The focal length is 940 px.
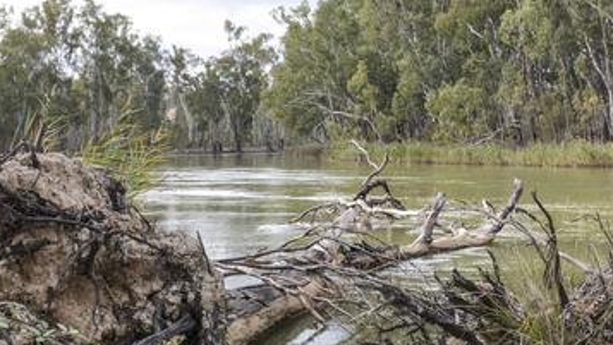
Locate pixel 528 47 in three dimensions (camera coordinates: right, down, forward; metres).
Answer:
(9.35, -5.29, 39.33)

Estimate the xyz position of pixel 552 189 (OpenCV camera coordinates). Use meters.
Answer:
(5.31, 0.37, 20.22)

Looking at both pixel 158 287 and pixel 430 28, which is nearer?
pixel 158 287

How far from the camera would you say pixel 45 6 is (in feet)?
197

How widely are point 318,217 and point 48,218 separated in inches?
269

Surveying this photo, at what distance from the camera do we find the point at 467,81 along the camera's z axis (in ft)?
147

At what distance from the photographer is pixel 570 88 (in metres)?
42.6

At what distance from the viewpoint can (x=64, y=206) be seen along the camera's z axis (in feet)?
11.2

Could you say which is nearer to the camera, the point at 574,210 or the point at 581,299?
the point at 581,299

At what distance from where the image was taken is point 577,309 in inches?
148

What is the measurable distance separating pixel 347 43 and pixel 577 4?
62.5 ft

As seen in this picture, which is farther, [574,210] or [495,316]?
[574,210]

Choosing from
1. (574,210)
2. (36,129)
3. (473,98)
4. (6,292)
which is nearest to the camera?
(6,292)

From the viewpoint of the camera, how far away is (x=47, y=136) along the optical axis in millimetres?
5482

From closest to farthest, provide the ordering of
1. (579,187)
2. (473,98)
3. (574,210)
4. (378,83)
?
(574,210) → (579,187) → (473,98) → (378,83)

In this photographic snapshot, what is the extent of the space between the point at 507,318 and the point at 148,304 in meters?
1.43

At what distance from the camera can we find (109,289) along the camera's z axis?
3571 millimetres

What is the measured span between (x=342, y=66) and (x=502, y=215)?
48.0 meters

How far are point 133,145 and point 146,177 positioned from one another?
0.22 meters

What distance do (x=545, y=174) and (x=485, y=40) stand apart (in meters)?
17.8

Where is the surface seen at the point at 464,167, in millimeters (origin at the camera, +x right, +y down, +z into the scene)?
(5825, -192, 34481)

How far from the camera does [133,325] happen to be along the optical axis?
11.6 ft

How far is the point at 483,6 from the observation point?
41988mm
